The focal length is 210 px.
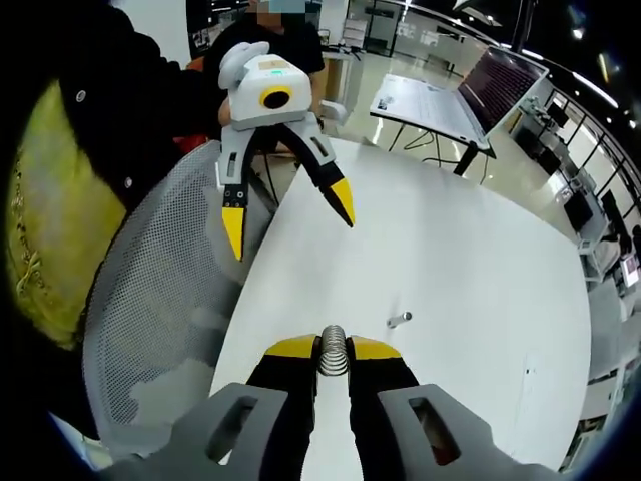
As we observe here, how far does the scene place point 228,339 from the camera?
10.16 inches

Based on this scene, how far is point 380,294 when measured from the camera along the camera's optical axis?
1.019 ft

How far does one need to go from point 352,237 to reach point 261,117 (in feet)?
0.791

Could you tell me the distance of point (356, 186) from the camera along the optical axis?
0.417 meters

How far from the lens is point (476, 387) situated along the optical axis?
232 millimetres

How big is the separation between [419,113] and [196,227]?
0.458 m

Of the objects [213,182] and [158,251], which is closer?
[158,251]

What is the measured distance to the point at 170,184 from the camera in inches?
7.81

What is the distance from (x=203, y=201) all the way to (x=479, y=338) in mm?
487

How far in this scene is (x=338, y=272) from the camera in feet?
1.061

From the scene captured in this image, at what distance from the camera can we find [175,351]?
0.209 metres

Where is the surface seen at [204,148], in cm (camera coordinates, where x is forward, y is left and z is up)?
(22.2, 16.1, 12.5)

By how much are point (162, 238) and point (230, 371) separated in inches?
7.79

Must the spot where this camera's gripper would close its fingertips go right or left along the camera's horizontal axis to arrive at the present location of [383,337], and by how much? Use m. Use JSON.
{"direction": "right", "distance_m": 0.074}

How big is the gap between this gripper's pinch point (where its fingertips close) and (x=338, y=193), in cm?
13.9

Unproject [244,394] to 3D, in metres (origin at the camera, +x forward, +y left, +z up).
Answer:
(0.052, 0.027, -0.048)

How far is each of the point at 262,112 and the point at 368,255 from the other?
0.260 meters

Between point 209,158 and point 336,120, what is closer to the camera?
point 209,158

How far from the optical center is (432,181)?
1.484 feet

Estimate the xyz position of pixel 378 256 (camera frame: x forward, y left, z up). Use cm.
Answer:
(34.3, -8.1, -1.8)

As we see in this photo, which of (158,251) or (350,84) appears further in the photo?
(350,84)

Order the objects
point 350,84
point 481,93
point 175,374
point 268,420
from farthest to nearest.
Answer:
point 350,84
point 481,93
point 175,374
point 268,420

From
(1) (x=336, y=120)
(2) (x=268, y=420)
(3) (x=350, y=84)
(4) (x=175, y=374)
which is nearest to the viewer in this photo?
(2) (x=268, y=420)

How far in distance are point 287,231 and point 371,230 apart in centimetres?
14.3

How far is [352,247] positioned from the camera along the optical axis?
1.139 feet

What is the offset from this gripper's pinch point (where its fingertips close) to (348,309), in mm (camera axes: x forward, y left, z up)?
(171, -24, -31)

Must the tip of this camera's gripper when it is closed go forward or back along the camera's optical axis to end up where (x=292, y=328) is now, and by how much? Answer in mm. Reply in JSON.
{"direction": "forward", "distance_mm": 151}
